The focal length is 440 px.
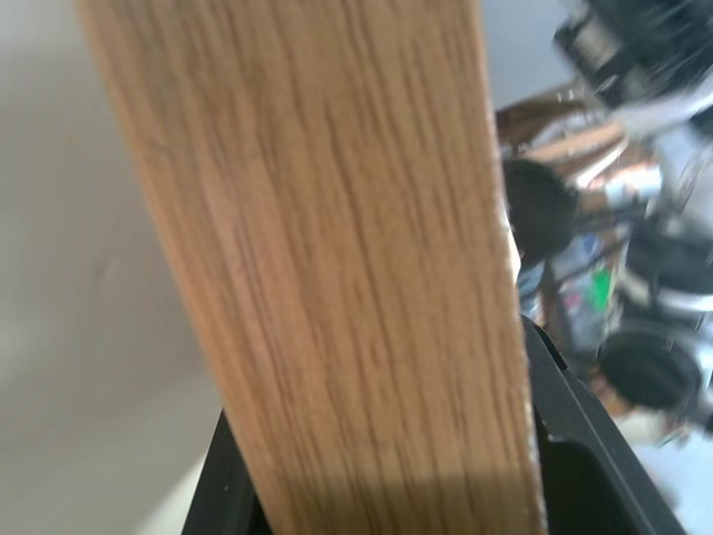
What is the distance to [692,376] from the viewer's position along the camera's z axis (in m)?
0.26

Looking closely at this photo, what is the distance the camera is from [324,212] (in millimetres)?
50

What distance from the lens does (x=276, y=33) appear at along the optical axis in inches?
1.89

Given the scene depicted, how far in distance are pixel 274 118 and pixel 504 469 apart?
52 mm

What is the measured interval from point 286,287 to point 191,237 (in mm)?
13

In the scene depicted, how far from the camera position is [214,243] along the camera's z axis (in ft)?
0.17

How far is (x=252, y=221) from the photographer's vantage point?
0.05 meters

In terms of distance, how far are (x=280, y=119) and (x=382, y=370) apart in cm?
3.2

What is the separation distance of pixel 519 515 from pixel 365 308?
3.5cm

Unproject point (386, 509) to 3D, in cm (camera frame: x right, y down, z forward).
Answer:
(0.4, 3.2, 5.8)

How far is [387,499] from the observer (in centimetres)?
5.8

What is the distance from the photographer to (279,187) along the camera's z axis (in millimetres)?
50

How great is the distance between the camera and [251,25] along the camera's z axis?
0.05 meters

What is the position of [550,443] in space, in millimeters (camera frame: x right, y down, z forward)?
(28, 25, 63)

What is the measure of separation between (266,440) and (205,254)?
0.081 ft

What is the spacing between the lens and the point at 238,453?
0.07 meters

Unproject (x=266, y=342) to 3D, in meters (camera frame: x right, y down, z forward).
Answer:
(-0.011, 0.009, 0.053)

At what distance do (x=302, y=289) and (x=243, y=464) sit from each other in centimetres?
3.1
